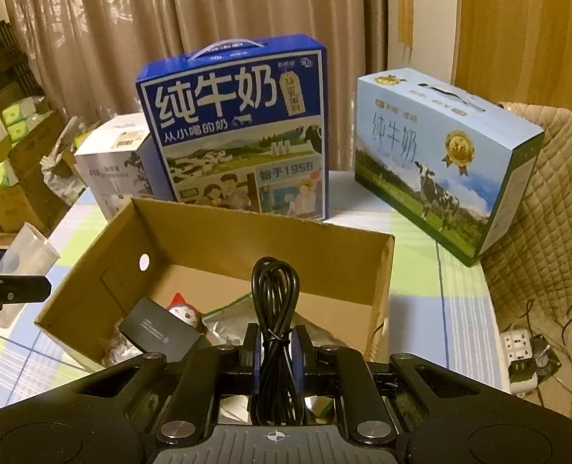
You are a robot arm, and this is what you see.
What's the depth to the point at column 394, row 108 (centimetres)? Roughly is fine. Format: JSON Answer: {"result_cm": 45}
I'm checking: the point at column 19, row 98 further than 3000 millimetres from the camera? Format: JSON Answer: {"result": false}
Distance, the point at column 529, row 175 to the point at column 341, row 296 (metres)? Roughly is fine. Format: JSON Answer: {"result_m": 0.33}
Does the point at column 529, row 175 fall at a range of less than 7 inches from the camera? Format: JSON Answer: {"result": false}
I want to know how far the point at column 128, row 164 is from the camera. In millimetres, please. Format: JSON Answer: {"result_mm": 428}
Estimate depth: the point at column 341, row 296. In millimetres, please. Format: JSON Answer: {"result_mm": 413}
